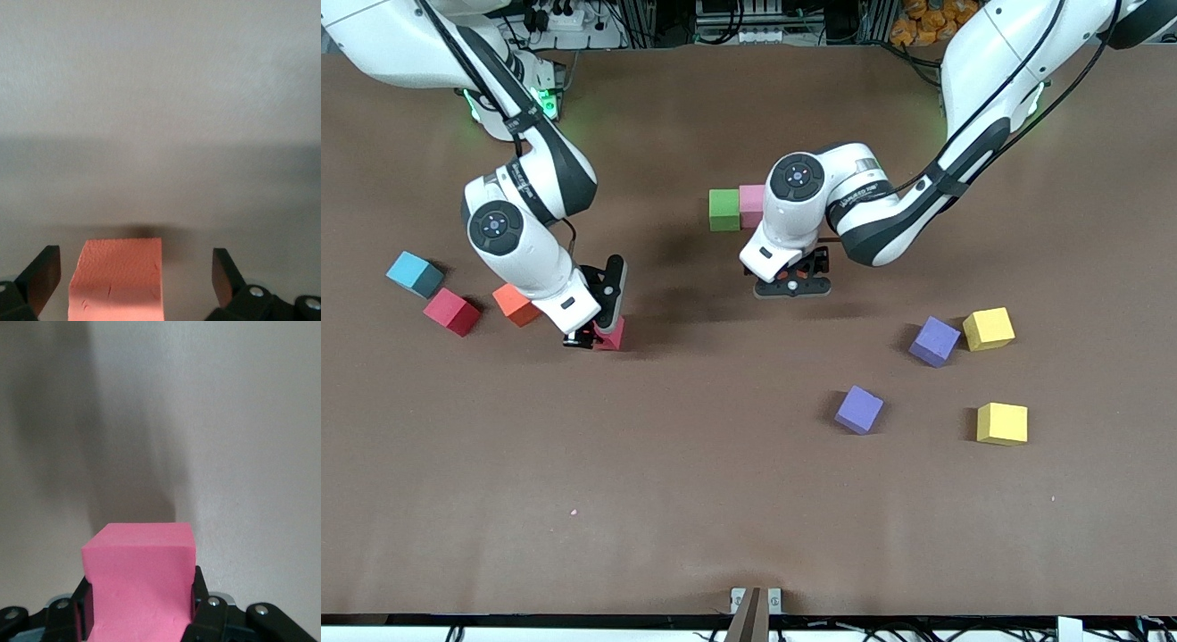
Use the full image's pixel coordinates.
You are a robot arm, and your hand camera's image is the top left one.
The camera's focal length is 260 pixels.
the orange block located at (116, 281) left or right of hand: Left
